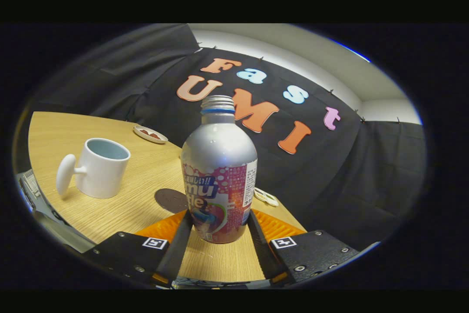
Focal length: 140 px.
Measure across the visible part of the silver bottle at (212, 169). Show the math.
Physical span ≈ 6.1 cm
Endpoints: (182, 169), (256, 169)
Span in pixels = 256 - 182 = 74 px
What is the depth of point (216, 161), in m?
0.097
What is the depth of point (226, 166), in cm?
9.8
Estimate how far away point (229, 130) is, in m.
0.105
